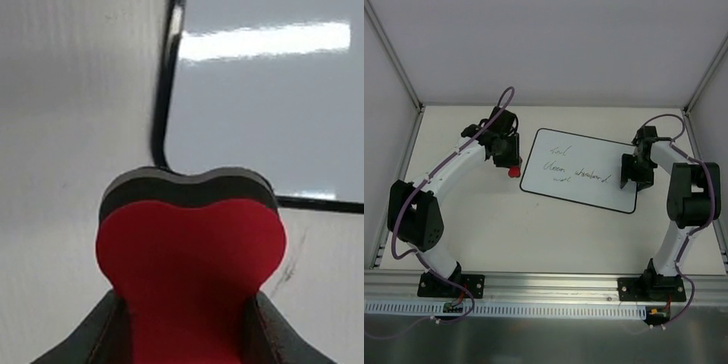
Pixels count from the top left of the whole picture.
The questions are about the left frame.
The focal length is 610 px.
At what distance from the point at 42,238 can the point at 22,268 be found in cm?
1.8

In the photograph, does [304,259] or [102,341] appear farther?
[304,259]

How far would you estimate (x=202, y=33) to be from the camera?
25.8cm

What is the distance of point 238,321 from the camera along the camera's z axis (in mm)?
136

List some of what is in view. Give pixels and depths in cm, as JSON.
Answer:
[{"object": "eraser", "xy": [189, 290], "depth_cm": 13.3}]

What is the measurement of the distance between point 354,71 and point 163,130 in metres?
0.088

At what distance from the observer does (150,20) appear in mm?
253

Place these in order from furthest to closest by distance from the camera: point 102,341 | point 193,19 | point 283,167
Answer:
point 283,167 → point 193,19 → point 102,341

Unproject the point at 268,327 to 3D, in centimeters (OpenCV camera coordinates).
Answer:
(1.6, 2.7, 11.2)

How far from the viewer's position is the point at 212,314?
0.136 metres

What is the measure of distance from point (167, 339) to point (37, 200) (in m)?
0.147

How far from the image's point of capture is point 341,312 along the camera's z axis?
12.20 inches

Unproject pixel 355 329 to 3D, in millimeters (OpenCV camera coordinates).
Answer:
(91, 78, 314)

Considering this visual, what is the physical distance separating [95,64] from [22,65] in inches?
1.14

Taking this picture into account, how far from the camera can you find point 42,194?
26.9 centimetres

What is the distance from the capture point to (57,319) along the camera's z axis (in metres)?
0.288

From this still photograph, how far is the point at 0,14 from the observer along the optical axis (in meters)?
0.243

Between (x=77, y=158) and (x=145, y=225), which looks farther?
(x=77, y=158)
